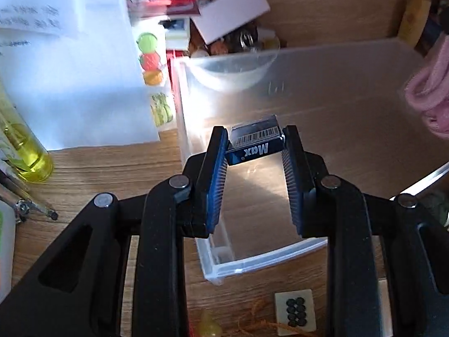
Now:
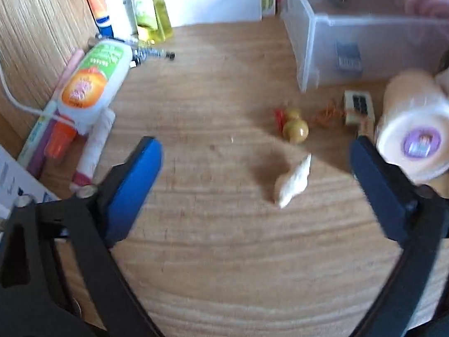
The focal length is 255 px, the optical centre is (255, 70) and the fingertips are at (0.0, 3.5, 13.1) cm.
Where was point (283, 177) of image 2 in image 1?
out of view
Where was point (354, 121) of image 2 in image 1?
[288, 334]
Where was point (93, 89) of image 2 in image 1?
out of view
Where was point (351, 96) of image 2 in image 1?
[284, 301]
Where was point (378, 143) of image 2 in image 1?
out of view
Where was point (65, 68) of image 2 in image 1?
out of view
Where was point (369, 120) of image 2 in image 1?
[308, 334]
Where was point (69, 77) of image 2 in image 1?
out of view
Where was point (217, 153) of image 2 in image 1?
out of view
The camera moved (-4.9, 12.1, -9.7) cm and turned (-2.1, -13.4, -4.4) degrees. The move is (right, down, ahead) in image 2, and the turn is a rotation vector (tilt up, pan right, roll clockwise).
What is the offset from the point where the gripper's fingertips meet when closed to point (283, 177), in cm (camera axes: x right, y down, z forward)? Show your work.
In image 1: out of view, so can't triangulate
Estimated depth ≈ 15.9 cm
Right of the camera ≈ 1.8 cm
Down from the camera ≈ 7.1 cm
Offset = (right, down, depth) - fingertips = (1.8, 7.1, 15.9) - (0.0, 3.5, 13.1) = (1.8, 3.6, 2.8) cm
If I closed now, would that point be between the fingertips? no
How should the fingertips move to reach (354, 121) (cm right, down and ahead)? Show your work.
In image 1: (288, 334)
Lens distortion: too large to triangulate
Estimated depth ≈ 18.8 cm
Right of the camera ≈ 7.7 cm
Down from the camera ≈ 4.0 cm
Offset = (right, down, depth) - fingertips = (7.7, 4.0, 18.8) - (0.0, 3.5, 13.1) = (7.7, 0.5, 5.7) cm
If I closed now, would that point be between the fingertips? no
